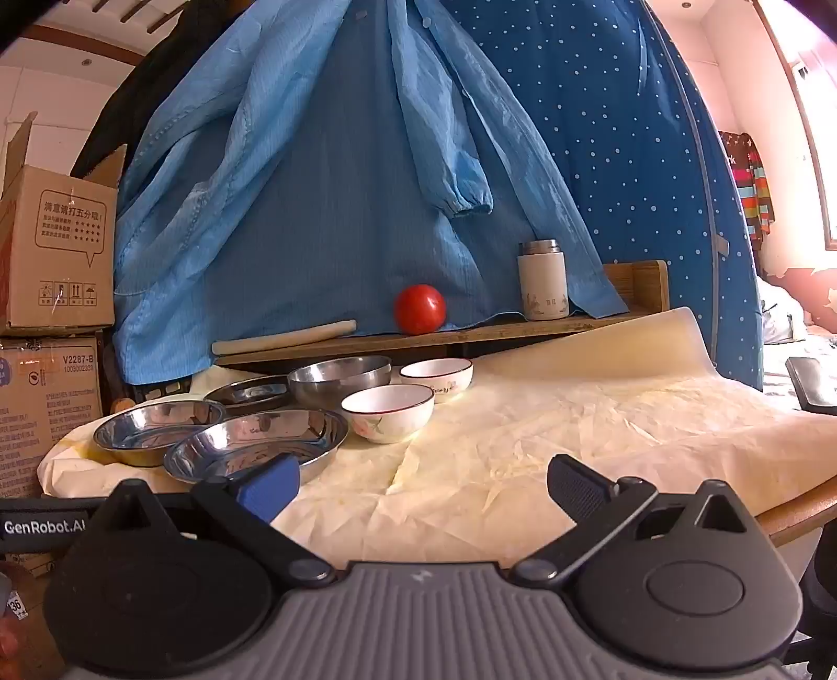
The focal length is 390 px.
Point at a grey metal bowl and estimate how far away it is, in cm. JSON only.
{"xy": [318, 386], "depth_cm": 40.6}
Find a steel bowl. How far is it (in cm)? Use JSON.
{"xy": [137, 438], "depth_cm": 35.1}
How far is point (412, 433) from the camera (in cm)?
34.2
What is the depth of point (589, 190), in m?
0.53
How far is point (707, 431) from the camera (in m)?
0.25
